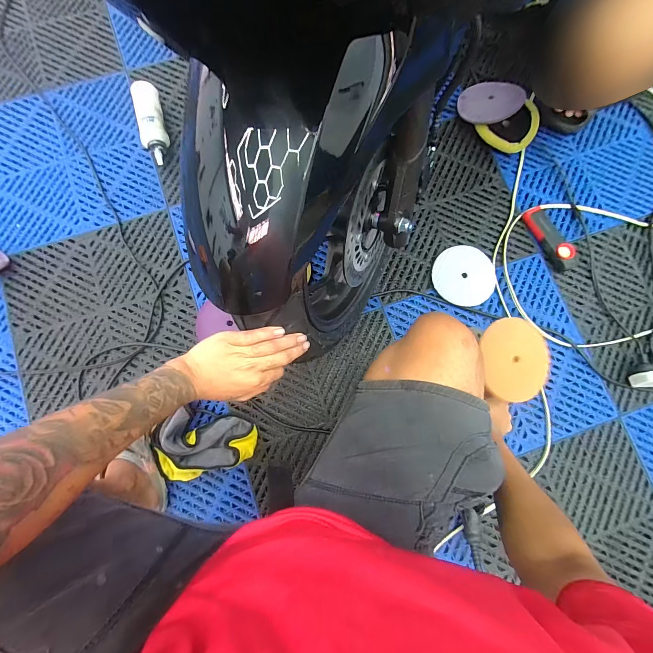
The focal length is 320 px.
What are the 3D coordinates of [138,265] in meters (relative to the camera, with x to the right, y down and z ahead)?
(-0.443, -0.144, 0.763)

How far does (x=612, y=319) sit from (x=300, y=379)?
28.76 inches

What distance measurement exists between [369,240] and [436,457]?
1.103 feet

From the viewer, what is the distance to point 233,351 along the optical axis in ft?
1.208

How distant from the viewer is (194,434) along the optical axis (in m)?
0.681

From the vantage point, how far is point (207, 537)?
0.388 m

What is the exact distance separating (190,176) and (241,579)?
1.114ft

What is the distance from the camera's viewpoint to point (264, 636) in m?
0.187

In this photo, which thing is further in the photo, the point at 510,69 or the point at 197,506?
the point at 510,69

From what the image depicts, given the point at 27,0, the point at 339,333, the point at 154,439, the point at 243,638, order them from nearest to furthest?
the point at 243,638 → the point at 339,333 → the point at 154,439 → the point at 27,0

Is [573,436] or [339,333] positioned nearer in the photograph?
[339,333]

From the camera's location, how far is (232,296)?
1.114 ft

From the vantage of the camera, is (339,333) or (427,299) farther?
(427,299)

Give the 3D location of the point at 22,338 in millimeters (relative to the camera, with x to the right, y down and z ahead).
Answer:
(-696, 28, 738)

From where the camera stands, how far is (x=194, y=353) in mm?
381

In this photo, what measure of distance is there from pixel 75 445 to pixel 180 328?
520 millimetres

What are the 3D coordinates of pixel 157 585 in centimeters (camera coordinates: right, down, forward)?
(-17.0, 26.1, 32.6)

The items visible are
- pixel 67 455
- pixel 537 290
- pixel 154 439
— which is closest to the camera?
pixel 67 455

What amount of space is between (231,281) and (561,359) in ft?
2.503

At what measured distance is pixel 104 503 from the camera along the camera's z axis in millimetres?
340

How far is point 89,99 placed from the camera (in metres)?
0.829

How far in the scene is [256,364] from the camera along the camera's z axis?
0.376 meters

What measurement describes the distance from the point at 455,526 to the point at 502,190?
77.4 cm
